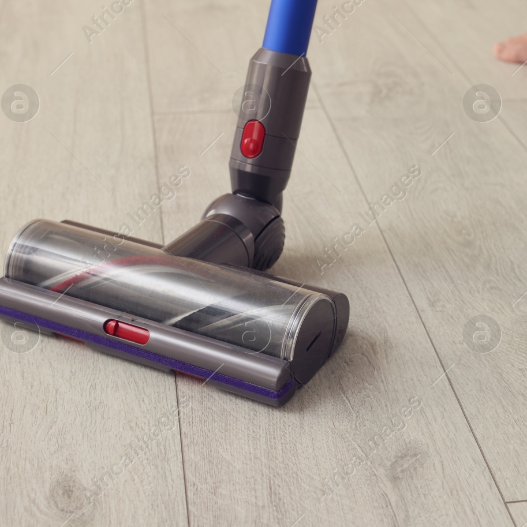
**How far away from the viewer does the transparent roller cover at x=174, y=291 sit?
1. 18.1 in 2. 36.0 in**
2

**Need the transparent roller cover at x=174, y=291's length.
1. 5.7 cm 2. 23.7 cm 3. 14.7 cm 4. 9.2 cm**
2

